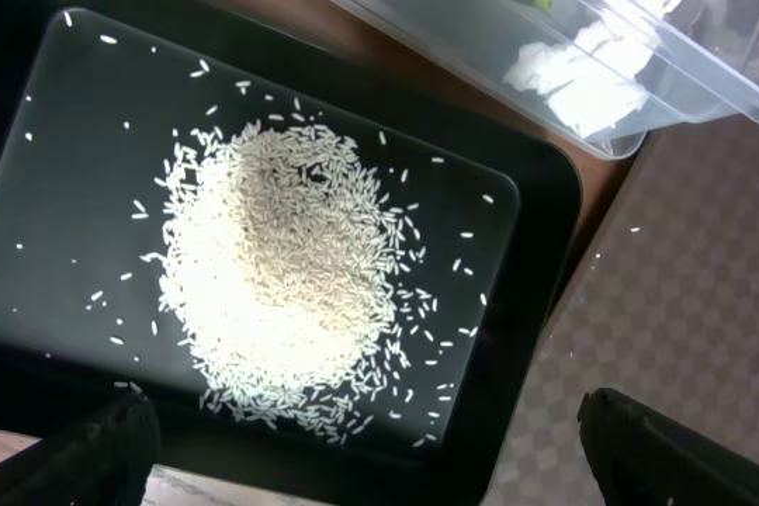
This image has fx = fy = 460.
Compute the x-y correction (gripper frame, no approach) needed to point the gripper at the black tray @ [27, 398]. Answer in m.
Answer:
Left 0.150 m, then down 0.074 m
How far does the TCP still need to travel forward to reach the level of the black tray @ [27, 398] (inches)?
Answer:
3.2 in
